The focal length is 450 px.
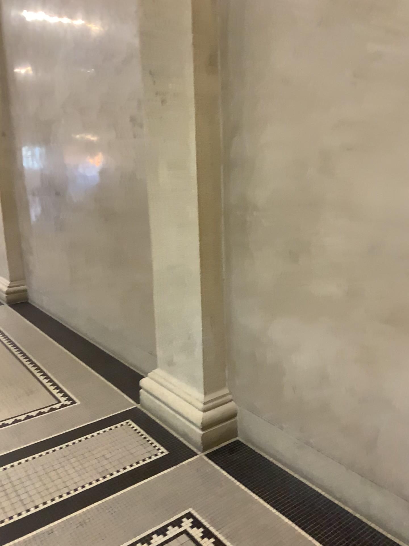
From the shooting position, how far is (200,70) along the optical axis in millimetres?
2359

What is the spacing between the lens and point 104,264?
3967mm

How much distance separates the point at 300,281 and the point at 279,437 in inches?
35.5

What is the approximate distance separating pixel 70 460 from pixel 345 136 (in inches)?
87.6

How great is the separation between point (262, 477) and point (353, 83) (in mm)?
1938

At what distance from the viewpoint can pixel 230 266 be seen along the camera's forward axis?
2607 millimetres

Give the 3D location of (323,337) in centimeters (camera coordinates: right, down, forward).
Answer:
(55, 31, 212)

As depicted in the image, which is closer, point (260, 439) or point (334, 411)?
point (334, 411)

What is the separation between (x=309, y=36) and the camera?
194 cm

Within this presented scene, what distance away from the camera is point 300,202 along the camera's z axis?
2123mm

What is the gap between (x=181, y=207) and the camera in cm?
259

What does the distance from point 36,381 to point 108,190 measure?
164cm

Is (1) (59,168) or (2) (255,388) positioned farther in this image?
(1) (59,168)

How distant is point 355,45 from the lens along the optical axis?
1.78m

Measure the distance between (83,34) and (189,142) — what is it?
1957mm

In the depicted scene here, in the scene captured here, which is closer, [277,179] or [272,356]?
[277,179]

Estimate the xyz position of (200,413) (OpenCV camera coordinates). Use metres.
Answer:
(-0.03, 0.83, 2.66)

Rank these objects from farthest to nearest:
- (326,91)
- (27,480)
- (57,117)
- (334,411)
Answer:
(57,117) > (27,480) > (334,411) > (326,91)

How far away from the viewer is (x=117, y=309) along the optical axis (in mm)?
3887

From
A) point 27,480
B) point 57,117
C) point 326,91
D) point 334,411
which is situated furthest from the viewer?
point 57,117

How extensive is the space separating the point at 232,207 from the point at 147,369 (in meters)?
1.68

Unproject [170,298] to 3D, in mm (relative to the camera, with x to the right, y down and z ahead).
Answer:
(-220, 171, 2861)

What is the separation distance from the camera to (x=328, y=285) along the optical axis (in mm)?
2064
